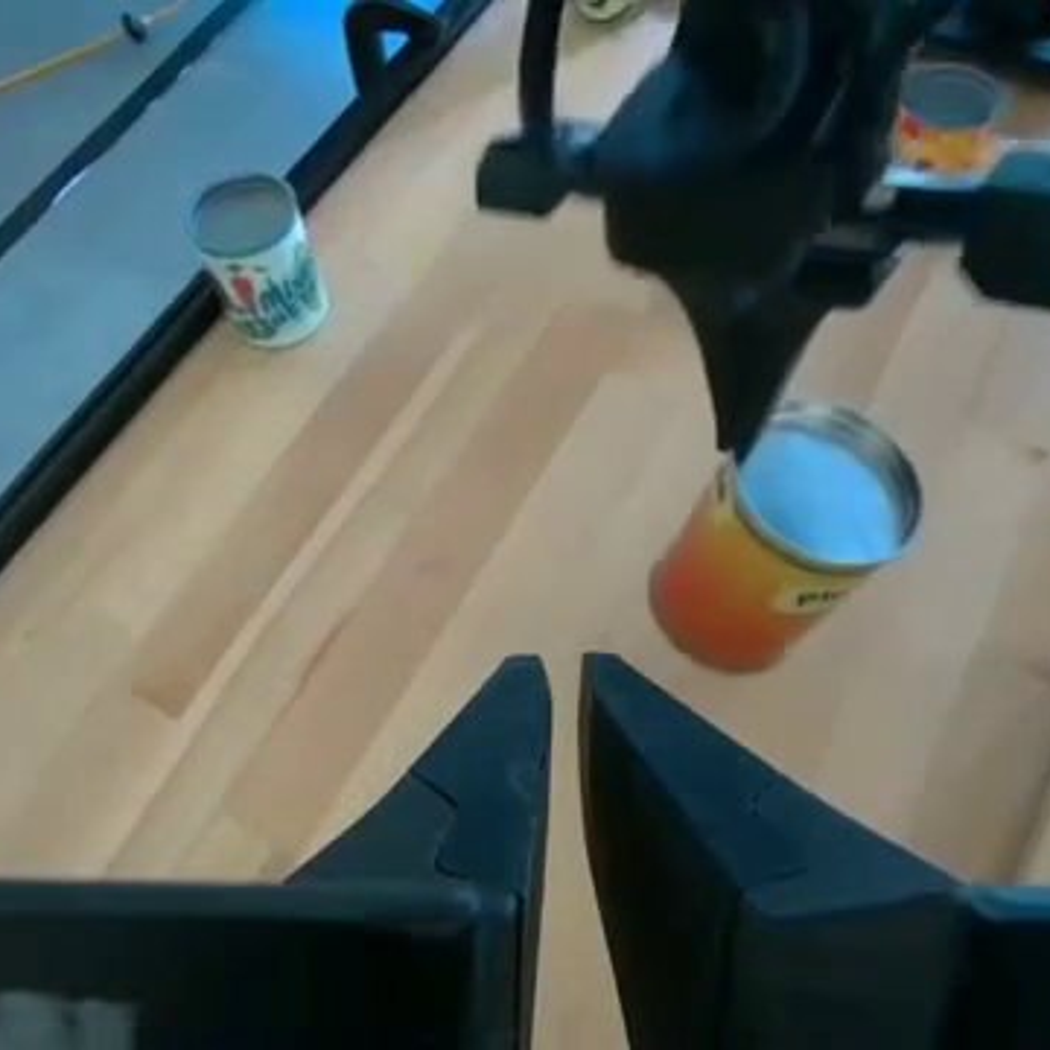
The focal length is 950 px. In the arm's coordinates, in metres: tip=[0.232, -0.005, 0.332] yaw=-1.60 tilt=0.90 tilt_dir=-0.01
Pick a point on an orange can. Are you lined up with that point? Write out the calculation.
Orange can: pixel (780, 546)
Where the gripper would land, going straight down: (512, 1001)
Offset right in the image ≈ 0.089 m
Offset up in the image ≈ 0.119 m
Image right, in the arm's axes = (cos(yaw), sin(yaw)) = (cos(-1.60), sin(-1.60)) = (-0.029, -1.000)
Image up, in the arm's axes = (-sin(yaw), cos(yaw)) = (1.000, -0.029)
Move = offset right × image right + offset up × image up = 0.089 × (-0.029, -1.000) + 0.119 × (1.000, -0.029) = (0.116, -0.092) m
New position = tip + move = (0.232, -0.005) + (0.116, -0.092) = (0.348, -0.097) m
Distance to move = √(0.116² + (-0.092)²) = 0.148 m
Lined up (within 0.02 m)? 0.148 ≥ 0.02, so no
